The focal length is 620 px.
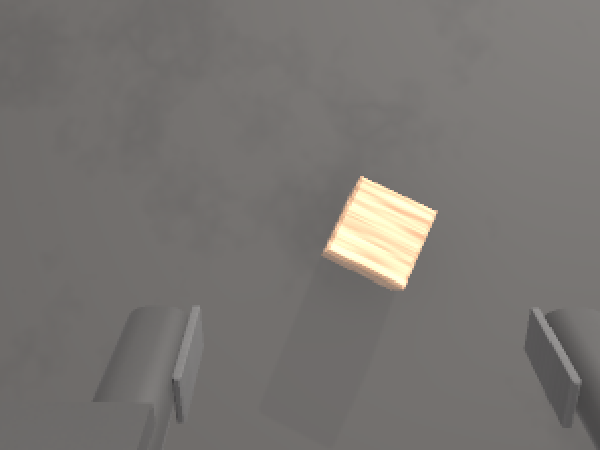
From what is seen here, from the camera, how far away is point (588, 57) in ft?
0.748

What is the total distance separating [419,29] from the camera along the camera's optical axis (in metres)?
0.228

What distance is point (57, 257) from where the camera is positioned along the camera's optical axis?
0.714 feet

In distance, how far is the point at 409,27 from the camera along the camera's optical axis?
0.749 ft

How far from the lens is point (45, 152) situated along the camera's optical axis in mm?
221

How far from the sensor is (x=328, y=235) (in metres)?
0.220

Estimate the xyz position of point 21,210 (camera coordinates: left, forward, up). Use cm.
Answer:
(10.0, 21.9, 0.5)

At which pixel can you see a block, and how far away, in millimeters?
[380,235], 193 millimeters

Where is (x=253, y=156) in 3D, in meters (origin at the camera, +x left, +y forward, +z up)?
(0.017, 0.222, 0.025)

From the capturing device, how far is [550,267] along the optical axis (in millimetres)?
220

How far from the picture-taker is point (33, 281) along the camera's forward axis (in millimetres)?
217
